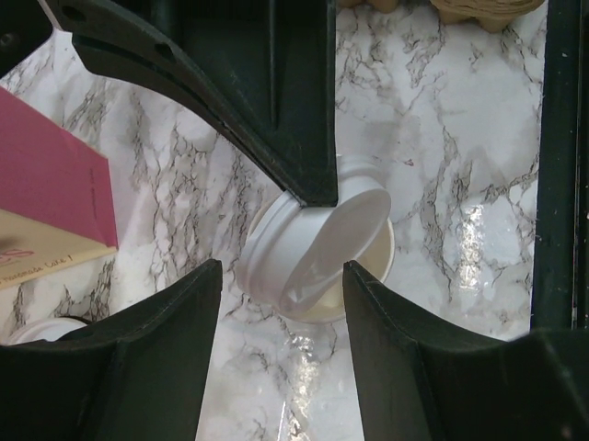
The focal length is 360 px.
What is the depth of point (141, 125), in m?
0.396
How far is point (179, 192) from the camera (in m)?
0.365
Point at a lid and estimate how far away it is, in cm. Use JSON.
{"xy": [297, 250], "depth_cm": 14.8}
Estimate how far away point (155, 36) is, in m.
0.123
